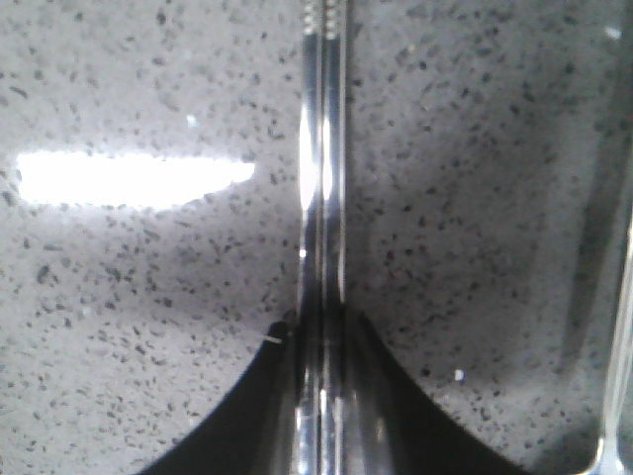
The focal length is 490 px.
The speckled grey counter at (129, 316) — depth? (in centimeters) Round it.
12 centimeters

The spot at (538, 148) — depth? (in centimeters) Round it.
11 centimeters

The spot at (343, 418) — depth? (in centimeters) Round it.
13 centimeters

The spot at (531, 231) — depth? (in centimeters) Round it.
12 centimeters

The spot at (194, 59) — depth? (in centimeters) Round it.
10 centimeters

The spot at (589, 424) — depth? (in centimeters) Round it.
13 centimeters

